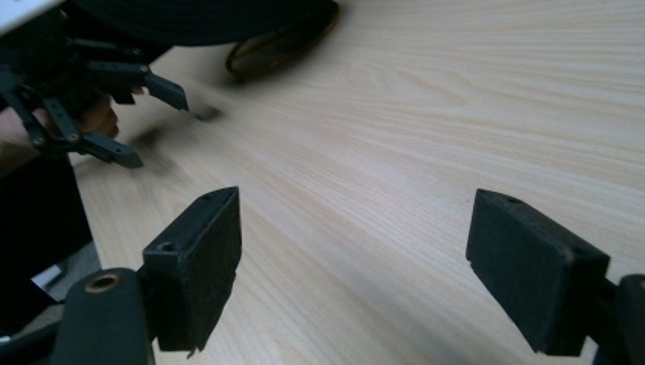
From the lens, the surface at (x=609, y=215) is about 131 millimetres away.
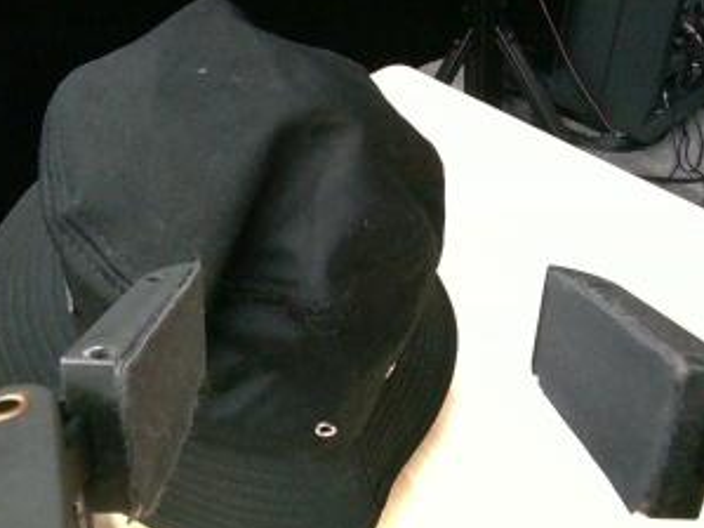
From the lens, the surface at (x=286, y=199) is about 174 millimetres away.
